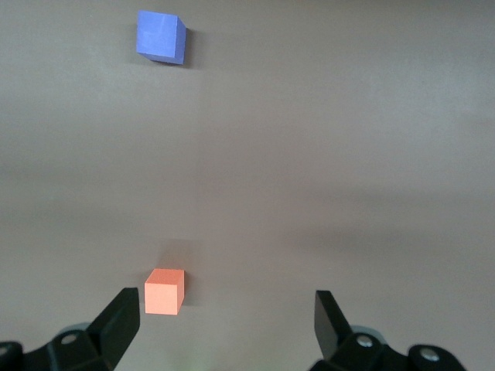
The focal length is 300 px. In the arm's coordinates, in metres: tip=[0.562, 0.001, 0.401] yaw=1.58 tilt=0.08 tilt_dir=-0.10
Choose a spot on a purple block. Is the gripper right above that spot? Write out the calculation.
Purple block: at (162, 36)
Spot straight below the gripper: (243, 175)
Error right in the image ≈ -0.119 m
Error up in the image ≈ 0.227 m
Image right, in the arm's axes = (cos(yaw), sin(yaw)) = (cos(1.58), sin(1.58)) = (-0.009, 1.000)
Image up, in the arm's axes = (-sin(yaw), cos(yaw)) = (-1.000, -0.009)
Move = error right × image right + error up × image up = -0.119 × (-0.009, 1.000) + 0.227 × (-1.000, -0.009) = (-0.226, -0.121) m
New position = tip + move = (0.562, 0.001) + (-0.226, -0.121) = (0.336, -0.120) m
Length of the move = √((-0.226)² + (-0.121)²) = 0.256 m
Lined up (within 0.02 m)? 0.256 ≥ 0.02, so no
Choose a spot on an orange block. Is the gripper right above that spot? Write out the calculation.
Orange block: at (165, 291)
Spot straight below the gripper: (243, 175)
Error right in the image ≈ -0.146 m
Error up in the image ≈ -0.205 m
Image right, in the arm's axes = (cos(yaw), sin(yaw)) = (cos(1.58), sin(1.58)) = (-0.009, 1.000)
Image up, in the arm's axes = (-sin(yaw), cos(yaw)) = (-1.000, -0.009)
Move = error right × image right + error up × image up = -0.146 × (-0.009, 1.000) + (-0.205) × (-1.000, -0.009) = (0.206, -0.144) m
New position = tip + move = (0.562, 0.001) + (0.206, -0.144) = (0.768, -0.143) m
Length of the move = √(0.206² + (-0.144)²) = 0.251 m
Lined up (within 0.02 m)? 0.251 ≥ 0.02, so no
